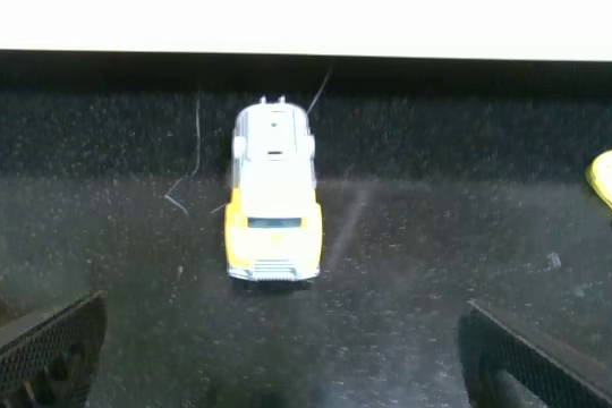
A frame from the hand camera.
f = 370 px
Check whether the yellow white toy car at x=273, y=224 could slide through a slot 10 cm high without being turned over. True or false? true
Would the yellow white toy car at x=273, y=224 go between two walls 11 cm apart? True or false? true
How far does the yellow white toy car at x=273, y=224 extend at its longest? 10.9 cm
